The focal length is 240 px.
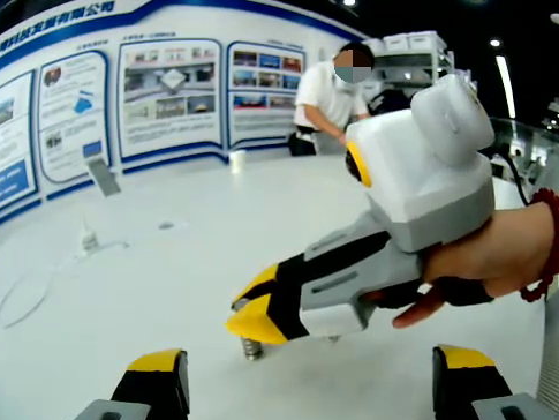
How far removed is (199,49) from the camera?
183.7 centimetres

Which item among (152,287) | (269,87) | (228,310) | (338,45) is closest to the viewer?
(228,310)

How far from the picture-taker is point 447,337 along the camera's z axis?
16.5 centimetres

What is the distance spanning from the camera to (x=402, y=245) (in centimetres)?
10.1

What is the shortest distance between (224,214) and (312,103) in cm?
117.3

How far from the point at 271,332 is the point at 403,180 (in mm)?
110

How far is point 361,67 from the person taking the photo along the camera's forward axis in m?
1.249

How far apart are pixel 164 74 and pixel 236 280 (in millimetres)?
2173

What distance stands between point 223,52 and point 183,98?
0.599 meters

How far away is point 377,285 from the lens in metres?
0.102

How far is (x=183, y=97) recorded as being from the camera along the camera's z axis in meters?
1.924

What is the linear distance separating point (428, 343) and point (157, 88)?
2.319 meters

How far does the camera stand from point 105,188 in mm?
1035

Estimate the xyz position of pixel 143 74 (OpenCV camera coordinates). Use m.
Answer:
(-1.188, -1.183, 1.629)

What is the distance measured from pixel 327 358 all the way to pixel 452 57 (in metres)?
3.021

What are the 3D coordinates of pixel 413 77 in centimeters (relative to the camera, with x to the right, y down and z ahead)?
(190.8, -205.6, 288.3)

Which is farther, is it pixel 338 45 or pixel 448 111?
pixel 338 45

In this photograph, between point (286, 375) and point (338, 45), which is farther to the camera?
point (338, 45)

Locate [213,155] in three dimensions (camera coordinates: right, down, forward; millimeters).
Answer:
(-638, -534, 2272)

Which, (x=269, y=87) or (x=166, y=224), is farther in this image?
(x=269, y=87)

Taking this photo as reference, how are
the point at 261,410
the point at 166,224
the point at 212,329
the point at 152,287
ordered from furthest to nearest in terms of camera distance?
the point at 166,224 → the point at 152,287 → the point at 212,329 → the point at 261,410

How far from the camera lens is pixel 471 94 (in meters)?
0.075

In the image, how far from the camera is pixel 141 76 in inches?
63.87
